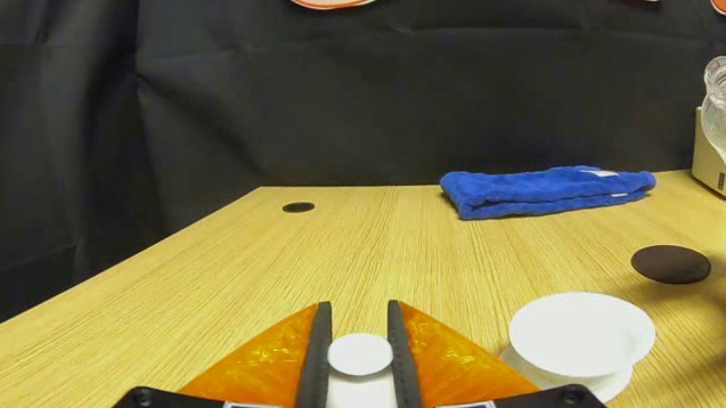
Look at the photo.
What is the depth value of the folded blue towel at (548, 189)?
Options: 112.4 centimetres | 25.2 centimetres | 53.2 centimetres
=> 53.2 centimetres
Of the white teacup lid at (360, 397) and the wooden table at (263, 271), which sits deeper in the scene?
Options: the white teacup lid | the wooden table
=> the wooden table
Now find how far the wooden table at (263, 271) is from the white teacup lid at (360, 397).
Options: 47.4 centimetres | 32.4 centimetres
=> 32.4 centimetres
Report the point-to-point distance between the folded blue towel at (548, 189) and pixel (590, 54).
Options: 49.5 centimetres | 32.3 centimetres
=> 32.3 centimetres
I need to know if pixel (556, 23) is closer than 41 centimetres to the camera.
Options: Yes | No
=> No
